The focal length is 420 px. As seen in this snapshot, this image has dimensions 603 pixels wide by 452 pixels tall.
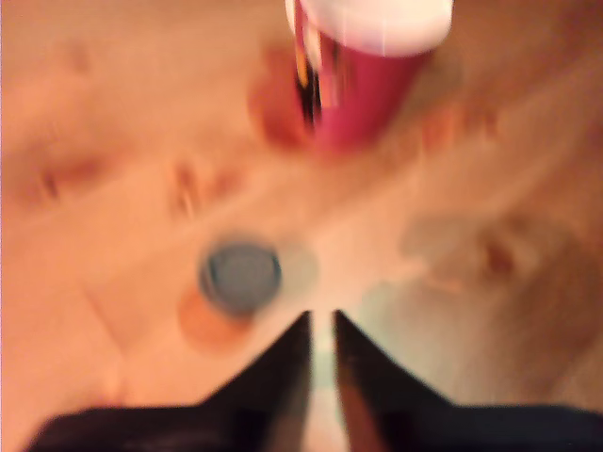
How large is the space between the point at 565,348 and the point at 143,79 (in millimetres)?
298

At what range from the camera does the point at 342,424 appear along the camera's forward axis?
0.646 ft

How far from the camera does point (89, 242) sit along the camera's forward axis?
0.727 ft

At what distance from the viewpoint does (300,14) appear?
0.22 m

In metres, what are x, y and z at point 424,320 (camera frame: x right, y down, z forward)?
(0.064, 0.049, 0.227)

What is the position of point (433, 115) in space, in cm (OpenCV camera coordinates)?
(9.1, -8.1, 30.1)

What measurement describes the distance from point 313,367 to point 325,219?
0.276 ft

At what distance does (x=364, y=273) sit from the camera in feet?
0.77

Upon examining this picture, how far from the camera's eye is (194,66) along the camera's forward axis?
29.1cm

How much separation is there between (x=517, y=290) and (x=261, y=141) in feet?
0.58

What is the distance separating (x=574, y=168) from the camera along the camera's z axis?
29.5 centimetres

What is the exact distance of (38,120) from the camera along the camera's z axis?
0.828 feet

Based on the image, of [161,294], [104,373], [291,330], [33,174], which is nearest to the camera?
[291,330]

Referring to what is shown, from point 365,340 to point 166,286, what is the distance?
0.460 feet

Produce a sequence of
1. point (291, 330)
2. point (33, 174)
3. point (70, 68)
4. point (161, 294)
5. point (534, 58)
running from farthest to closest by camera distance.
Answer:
1. point (534, 58)
2. point (70, 68)
3. point (33, 174)
4. point (161, 294)
5. point (291, 330)

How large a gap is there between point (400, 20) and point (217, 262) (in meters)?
0.18

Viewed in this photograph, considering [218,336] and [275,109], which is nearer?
[218,336]

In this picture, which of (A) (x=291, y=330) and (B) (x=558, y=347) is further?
(B) (x=558, y=347)

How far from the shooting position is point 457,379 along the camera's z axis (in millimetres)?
214

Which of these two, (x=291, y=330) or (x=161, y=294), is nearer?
(x=291, y=330)

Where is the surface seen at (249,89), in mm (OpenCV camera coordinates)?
(-37, -95, 288)

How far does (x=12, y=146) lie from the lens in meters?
0.24

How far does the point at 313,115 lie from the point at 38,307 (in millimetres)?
179
